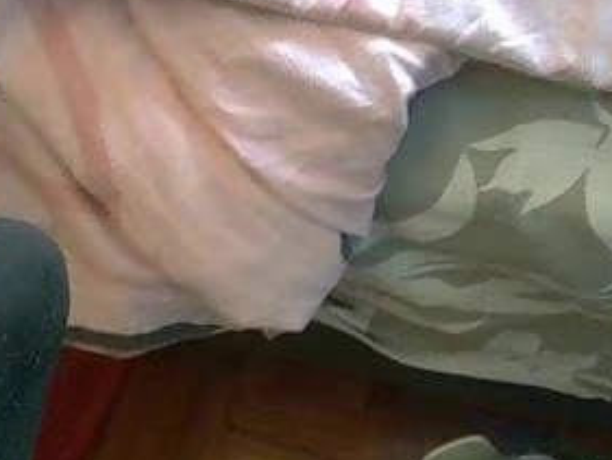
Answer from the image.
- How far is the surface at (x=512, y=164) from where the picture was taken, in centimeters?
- 32.9cm
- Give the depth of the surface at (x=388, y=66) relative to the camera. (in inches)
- 11.1in
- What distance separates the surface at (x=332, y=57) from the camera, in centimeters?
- 28.1cm
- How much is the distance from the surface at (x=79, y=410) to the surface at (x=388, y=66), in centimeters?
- 48.4cm
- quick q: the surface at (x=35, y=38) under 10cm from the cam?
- nope
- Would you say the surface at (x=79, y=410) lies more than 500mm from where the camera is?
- yep
